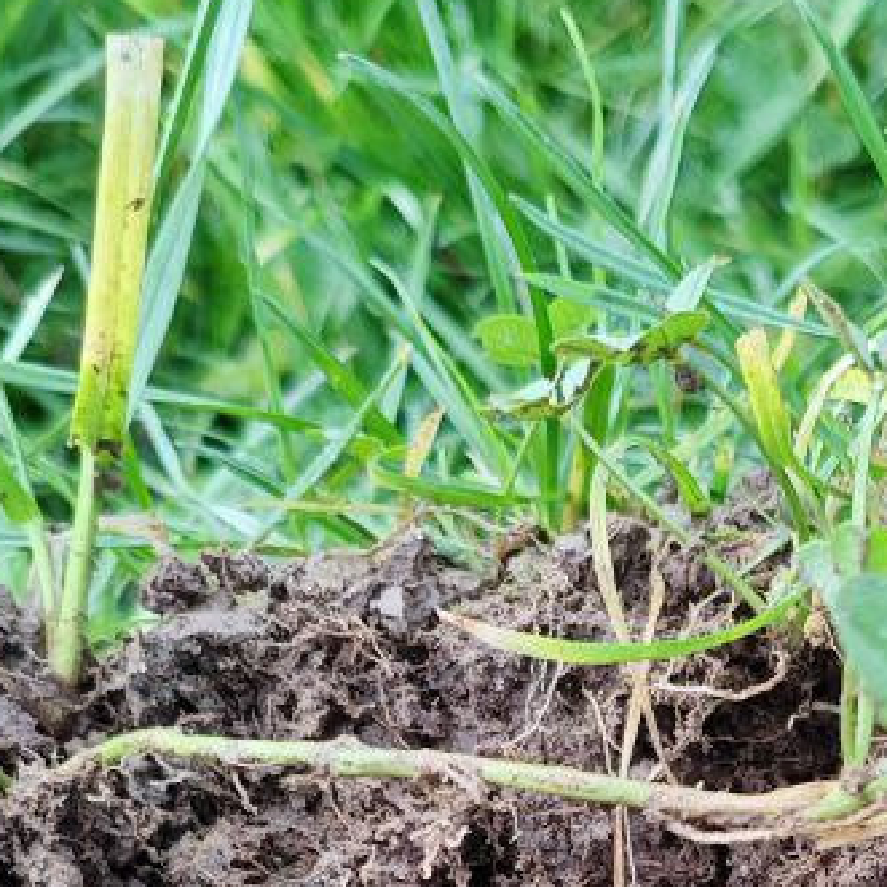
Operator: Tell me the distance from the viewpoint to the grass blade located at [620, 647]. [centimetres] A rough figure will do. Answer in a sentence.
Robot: Along the camera's viewing axis, the grass blade located at [620, 647] is 26 centimetres out.
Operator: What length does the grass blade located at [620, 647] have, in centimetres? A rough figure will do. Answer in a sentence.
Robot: The longest side of the grass blade located at [620, 647] is approximately 3 centimetres.
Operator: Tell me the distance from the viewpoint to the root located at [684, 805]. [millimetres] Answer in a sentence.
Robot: From the viewpoint of this photo, the root located at [684, 805] is 260 millimetres away.
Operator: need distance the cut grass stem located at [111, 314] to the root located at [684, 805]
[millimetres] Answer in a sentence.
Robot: Measured in 3D, the distance from the cut grass stem located at [111, 314] to the root located at [684, 805] is 71 millimetres.
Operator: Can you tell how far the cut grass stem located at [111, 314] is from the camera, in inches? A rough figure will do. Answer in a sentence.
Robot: The range from the camera to the cut grass stem located at [111, 314] is 11 inches.
